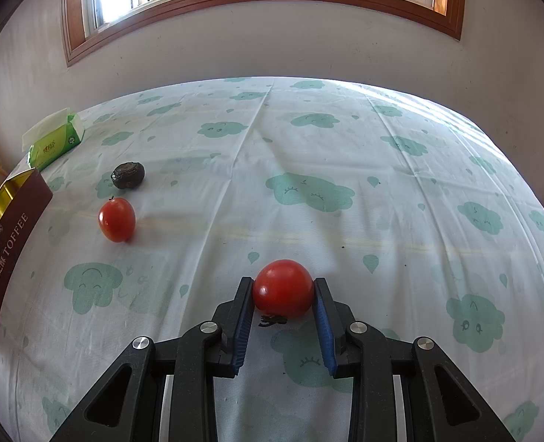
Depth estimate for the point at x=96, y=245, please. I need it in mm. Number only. 152
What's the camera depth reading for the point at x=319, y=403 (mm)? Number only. 84
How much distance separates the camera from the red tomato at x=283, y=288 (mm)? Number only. 102
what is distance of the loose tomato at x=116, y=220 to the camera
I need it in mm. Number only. 139
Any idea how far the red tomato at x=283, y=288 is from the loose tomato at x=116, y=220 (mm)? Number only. 128
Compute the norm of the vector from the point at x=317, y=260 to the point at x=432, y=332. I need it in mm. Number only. 90
